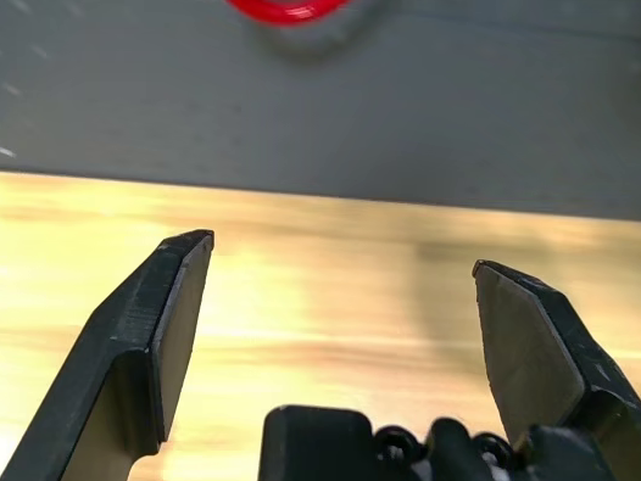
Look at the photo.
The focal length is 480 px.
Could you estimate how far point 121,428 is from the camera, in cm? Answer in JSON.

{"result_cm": 8.1}

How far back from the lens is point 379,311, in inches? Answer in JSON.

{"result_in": 10.4}

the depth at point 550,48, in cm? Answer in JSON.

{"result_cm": 22.9}

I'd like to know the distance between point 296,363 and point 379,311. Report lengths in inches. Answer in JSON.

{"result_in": 2.1}

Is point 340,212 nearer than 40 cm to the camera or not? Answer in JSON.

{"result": true}

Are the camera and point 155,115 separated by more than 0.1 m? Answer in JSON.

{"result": true}

